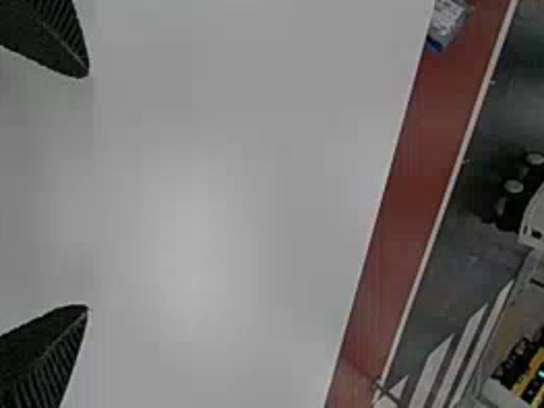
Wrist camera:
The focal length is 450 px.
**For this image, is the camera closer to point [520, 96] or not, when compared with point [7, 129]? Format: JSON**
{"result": false}

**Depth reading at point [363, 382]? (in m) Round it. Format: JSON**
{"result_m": 3.2}

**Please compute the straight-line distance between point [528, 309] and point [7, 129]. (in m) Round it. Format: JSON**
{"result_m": 8.3}

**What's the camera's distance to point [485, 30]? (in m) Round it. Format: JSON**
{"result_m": 2.4}

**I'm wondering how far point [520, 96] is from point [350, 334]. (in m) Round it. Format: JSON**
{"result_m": 2.1}

